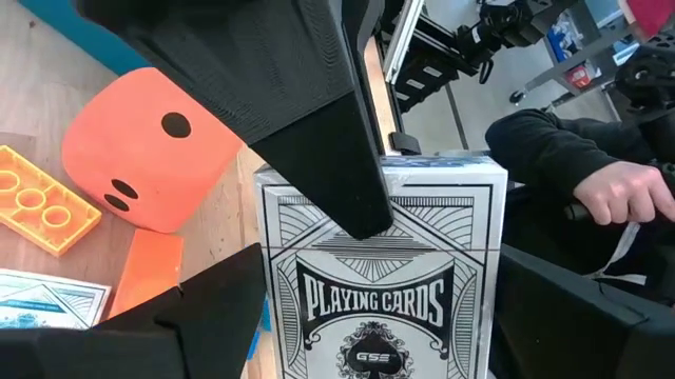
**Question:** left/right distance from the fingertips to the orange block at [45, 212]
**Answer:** 18.4 centimetres left.

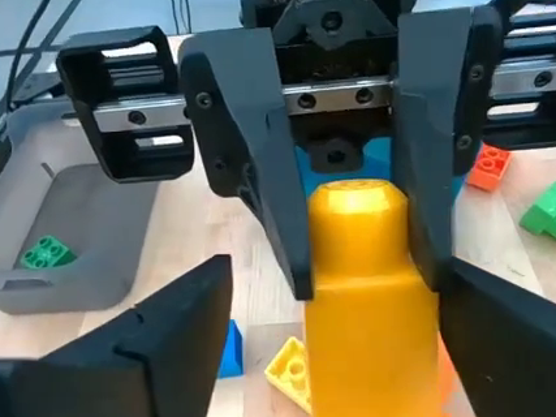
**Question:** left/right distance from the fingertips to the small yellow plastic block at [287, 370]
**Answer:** 1.2 centimetres left.

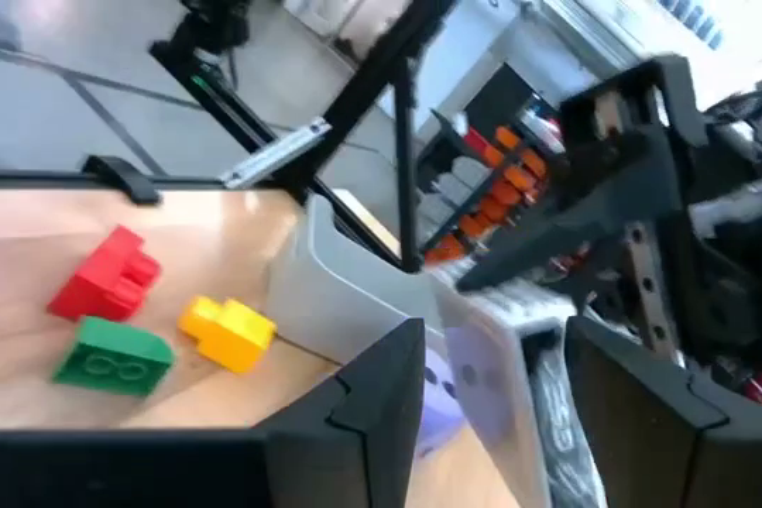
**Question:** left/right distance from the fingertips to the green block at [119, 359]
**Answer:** 19.0 centimetres left.

